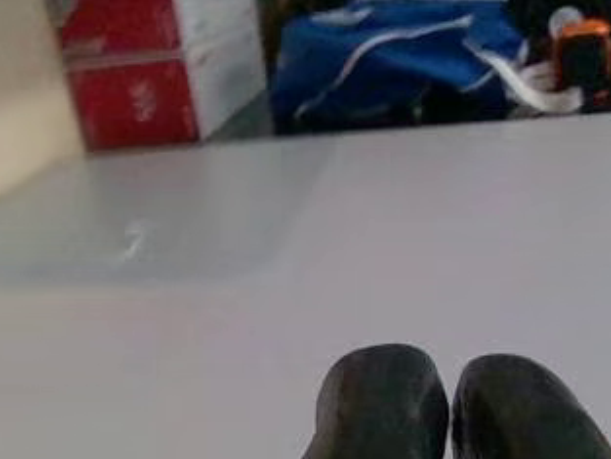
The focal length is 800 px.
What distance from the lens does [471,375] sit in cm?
9.4

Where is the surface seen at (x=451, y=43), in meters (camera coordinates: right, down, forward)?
(0.167, -0.208, 0.907)

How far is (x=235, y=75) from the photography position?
106.7 cm

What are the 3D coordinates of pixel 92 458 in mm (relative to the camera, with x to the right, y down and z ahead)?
(-95, 103, 356)

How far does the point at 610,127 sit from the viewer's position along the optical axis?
2.545ft

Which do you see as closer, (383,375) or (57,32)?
(383,375)

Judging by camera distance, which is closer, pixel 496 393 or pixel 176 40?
pixel 496 393

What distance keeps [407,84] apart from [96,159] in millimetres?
355

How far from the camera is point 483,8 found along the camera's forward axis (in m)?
0.951

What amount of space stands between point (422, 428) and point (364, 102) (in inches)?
35.06

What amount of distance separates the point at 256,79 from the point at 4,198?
45.0 cm

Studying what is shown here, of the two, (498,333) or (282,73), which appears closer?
(498,333)

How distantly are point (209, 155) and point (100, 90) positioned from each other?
0.585 feet

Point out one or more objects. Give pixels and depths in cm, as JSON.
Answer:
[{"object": "blue bag", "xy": [403, 55], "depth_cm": 90.0}]

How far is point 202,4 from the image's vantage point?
3.189ft

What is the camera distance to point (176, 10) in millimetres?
907

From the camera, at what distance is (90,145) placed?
3.166 ft

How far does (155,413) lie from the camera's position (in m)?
0.384
